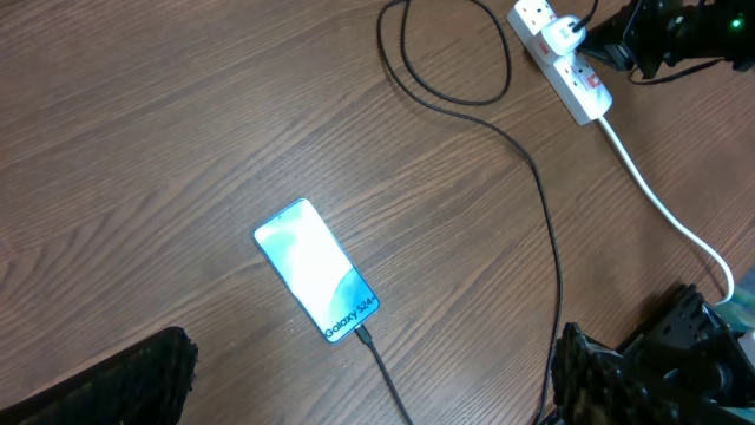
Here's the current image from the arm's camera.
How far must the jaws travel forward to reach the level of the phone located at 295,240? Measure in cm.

31.3

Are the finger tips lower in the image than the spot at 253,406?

no

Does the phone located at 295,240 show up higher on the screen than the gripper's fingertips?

yes

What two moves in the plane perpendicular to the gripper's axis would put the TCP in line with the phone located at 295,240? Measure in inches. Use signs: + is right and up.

-3.8, -5.9

